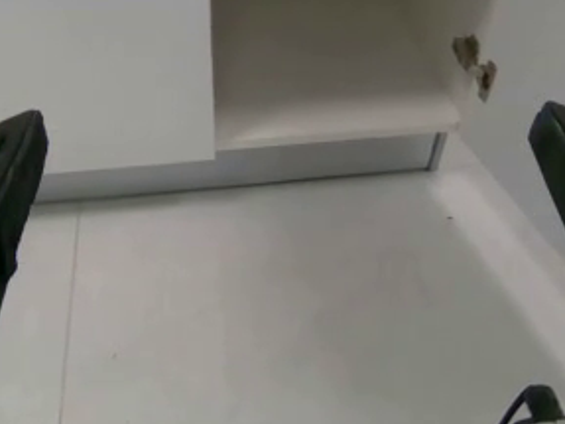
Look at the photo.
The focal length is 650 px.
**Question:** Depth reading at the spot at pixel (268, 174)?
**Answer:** 100.6 cm

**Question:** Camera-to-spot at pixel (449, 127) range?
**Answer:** 96.7 cm

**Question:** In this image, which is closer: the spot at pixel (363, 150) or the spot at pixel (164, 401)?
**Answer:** The spot at pixel (164, 401)

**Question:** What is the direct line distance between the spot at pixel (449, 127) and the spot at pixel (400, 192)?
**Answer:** 12.7 cm

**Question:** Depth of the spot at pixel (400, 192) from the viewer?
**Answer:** 101.9 cm

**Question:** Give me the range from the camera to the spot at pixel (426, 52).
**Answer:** 102.4 cm

